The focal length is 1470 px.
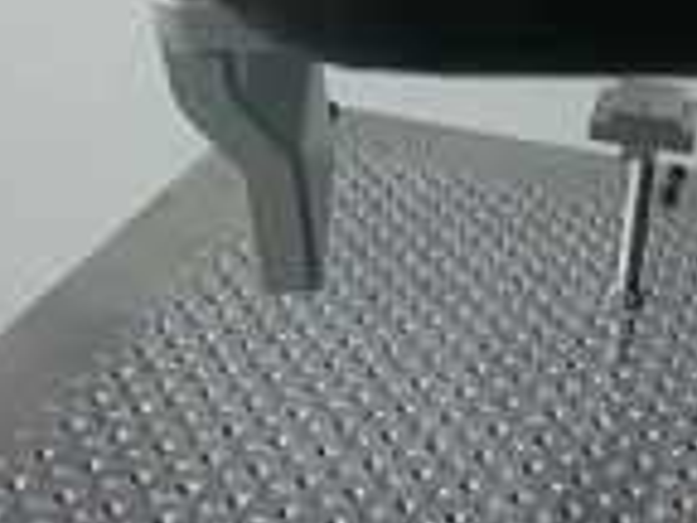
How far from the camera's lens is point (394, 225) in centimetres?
75.8

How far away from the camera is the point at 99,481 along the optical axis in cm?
57.3

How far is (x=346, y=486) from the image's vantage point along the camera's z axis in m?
0.573

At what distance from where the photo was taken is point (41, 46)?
1549mm

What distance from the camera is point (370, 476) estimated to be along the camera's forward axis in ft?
1.893

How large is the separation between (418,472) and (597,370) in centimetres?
11.0

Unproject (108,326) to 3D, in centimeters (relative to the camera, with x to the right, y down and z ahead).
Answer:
(-10.6, 2.9, 67.0)

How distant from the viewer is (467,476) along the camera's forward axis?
0.578 m

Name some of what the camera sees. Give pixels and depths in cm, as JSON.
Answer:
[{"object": "clip", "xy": [646, 113], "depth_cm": 62.3}]

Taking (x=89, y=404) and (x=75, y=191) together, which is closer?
(x=89, y=404)

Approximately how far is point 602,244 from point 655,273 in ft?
0.121

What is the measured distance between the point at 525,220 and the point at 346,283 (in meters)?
0.116

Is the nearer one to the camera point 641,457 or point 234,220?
point 641,457

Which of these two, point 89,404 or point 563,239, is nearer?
point 89,404

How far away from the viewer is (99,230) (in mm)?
1634

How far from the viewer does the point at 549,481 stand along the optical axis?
0.577 meters

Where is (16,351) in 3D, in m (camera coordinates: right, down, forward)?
(-0.142, 0.038, 0.650)

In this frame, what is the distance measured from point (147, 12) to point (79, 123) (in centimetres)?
16.2
